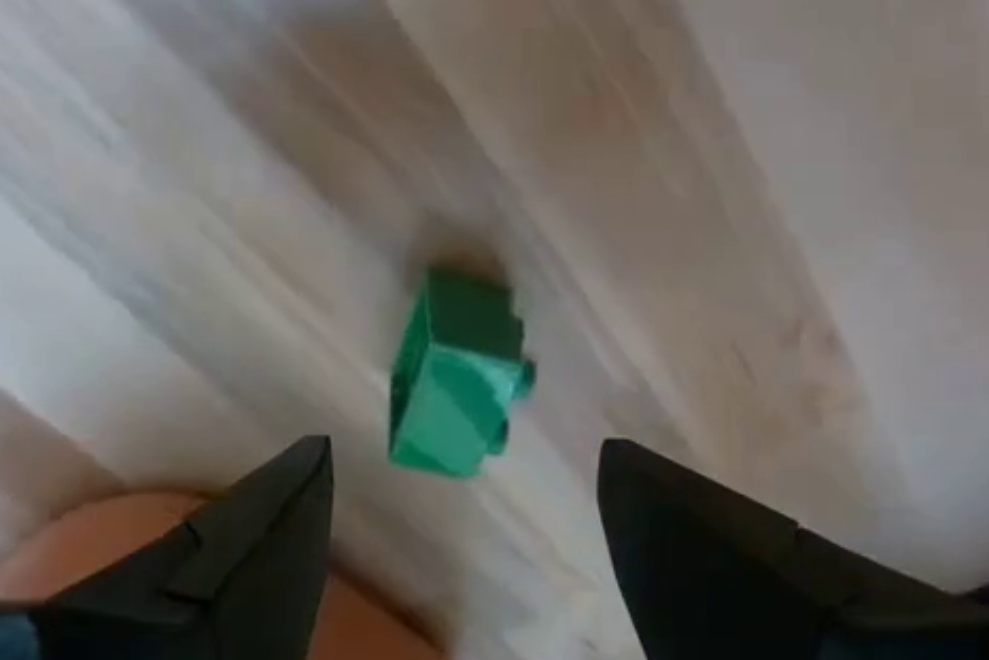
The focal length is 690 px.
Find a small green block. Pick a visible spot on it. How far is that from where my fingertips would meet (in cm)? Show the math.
Where the fingertips would meet: pixel (471, 468), depth ≈ 11.0 cm
Small green block: pixel (461, 374), depth ≈ 14.0 cm
Forward = object depth - fingertip depth = 14.0 - 11.0 = 3.0 cm
Right of the fingertips ≈ 0.1 cm
Down from the fingertips ≈ -1.4 cm
Total distance = √(forward² + right² + down²) = √(3.0² + 0.1² + (-1.4)²) = 3.3 cm
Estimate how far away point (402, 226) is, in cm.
15.5
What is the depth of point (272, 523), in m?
0.074
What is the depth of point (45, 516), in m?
0.201
